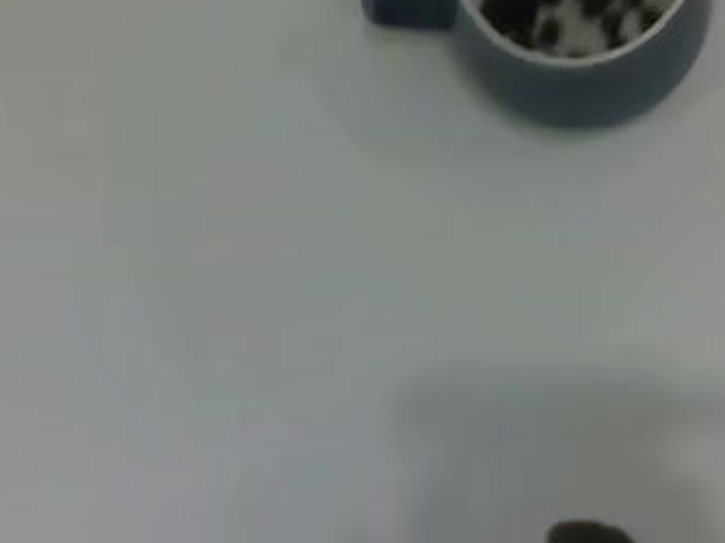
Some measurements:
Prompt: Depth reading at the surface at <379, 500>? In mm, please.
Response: It's roughly 515 mm from the lens.

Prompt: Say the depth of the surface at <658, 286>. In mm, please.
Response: About 502 mm.

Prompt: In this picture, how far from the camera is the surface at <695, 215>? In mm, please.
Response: 503 mm from the camera.

